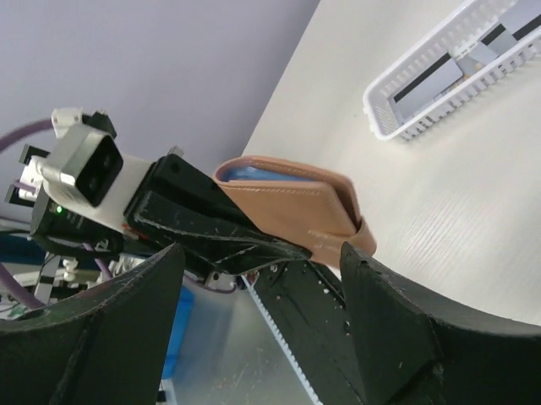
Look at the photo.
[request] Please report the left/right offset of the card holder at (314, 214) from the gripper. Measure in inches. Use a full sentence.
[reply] In the left-right direction, the card holder at (314, 214) is displaced from the claw by 1.0 in right.
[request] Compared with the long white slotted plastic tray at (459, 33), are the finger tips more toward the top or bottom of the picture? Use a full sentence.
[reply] The finger tips are closer to the bottom edge than the long white slotted plastic tray at (459, 33).
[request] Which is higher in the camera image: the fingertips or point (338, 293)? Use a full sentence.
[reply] In the camera image, the fingertips appear higher than point (338, 293).
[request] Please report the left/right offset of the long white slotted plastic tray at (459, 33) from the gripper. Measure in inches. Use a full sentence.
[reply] In the left-right direction, the long white slotted plastic tray at (459, 33) is displaced from the claw by 9.5 in right.
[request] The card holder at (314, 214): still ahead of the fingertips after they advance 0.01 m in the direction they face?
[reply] yep
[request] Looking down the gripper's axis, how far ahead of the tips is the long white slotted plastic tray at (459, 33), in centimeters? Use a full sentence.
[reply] Depth-wise, along the approach, the long white slotted plastic tray at (459, 33) lies in front of the fingers by 34.7 cm.
